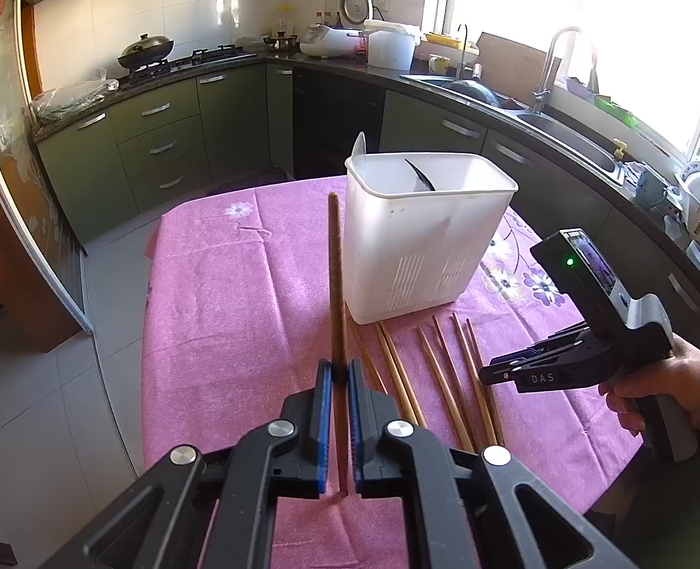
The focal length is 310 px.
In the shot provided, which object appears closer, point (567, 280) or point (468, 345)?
point (567, 280)

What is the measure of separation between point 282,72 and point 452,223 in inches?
59.83

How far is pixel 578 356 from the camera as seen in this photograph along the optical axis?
0.160 metres

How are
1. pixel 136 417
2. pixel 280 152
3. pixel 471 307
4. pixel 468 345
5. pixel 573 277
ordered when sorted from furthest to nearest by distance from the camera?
pixel 280 152 → pixel 136 417 → pixel 471 307 → pixel 468 345 → pixel 573 277

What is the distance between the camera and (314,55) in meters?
1.190

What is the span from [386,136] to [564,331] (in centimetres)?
99.8

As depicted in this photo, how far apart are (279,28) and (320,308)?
2.165 m

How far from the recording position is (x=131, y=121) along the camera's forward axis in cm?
106.8

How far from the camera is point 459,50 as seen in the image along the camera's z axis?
3.489ft

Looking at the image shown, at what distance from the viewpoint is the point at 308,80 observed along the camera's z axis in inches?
46.59

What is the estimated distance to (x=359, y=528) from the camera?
187 mm

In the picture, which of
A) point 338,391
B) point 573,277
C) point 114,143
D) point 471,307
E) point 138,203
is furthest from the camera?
point 138,203

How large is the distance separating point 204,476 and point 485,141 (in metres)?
0.934

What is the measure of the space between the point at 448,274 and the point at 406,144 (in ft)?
2.813

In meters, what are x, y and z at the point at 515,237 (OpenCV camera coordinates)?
(0.270, -0.078, 0.451)

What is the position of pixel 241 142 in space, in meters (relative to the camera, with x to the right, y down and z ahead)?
(-0.624, -0.833, 1.606)

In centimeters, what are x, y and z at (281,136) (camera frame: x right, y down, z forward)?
(-38.6, -84.7, 160.6)

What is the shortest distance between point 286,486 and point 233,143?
1861 mm

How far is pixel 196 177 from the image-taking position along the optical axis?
1552 millimetres

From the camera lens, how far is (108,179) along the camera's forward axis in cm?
116.2

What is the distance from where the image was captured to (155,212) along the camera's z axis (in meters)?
1.515

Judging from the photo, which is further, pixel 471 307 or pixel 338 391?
pixel 471 307

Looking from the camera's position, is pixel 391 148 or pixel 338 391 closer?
pixel 338 391
